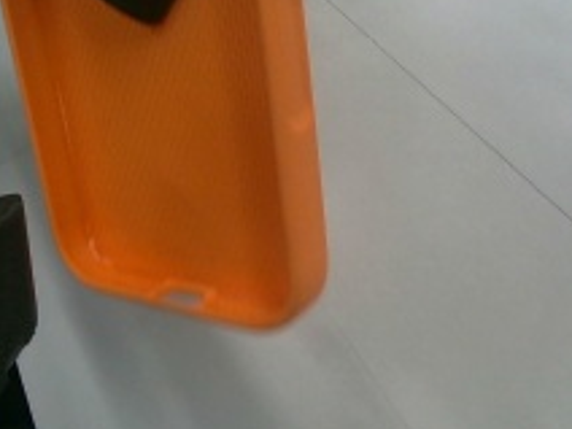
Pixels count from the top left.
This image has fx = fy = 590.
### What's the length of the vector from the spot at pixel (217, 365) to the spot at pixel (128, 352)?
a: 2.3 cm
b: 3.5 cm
b

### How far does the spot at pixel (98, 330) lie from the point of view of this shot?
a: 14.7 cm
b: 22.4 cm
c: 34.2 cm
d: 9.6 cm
b

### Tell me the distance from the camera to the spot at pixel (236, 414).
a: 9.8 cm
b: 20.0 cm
b

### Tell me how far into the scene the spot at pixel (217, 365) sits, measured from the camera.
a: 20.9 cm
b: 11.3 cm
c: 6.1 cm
a

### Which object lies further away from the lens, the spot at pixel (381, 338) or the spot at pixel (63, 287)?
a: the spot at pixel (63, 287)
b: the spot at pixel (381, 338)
a

